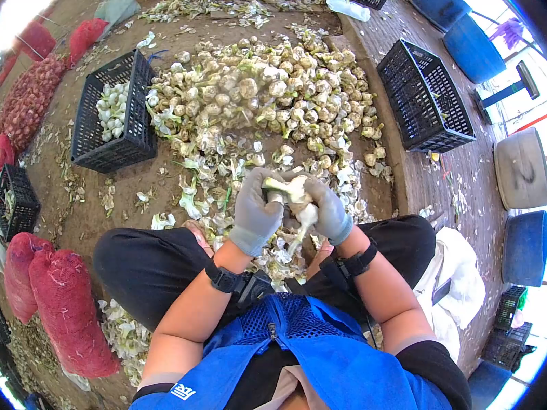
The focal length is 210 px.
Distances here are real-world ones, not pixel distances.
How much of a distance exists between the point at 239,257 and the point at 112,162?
27.75 inches

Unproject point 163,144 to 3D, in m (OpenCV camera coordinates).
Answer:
(-0.432, -0.242, 0.720)

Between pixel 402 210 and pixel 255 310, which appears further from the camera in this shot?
pixel 402 210

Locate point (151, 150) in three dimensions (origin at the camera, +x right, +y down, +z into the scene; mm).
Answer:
(-455, -206, 675)

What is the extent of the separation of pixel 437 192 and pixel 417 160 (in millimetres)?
182

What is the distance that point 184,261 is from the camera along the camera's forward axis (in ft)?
1.274

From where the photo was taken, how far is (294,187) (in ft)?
1.018

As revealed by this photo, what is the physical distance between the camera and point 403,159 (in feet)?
2.324

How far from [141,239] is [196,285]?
13.5cm

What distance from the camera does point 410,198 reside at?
700mm

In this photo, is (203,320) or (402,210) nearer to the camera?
(203,320)

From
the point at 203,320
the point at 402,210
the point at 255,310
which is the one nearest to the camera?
the point at 203,320

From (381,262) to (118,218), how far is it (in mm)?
888

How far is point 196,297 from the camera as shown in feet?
0.924

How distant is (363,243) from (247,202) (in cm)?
20.4

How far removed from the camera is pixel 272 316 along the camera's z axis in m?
0.321

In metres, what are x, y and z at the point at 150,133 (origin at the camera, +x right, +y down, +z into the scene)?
(-0.473, -0.280, 0.681)

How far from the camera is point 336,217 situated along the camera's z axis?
0.311 meters

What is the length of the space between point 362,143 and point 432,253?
589 mm

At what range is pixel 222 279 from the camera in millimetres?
292

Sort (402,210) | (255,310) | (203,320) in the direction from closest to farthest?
1. (203,320)
2. (255,310)
3. (402,210)

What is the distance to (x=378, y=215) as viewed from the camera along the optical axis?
2.607ft
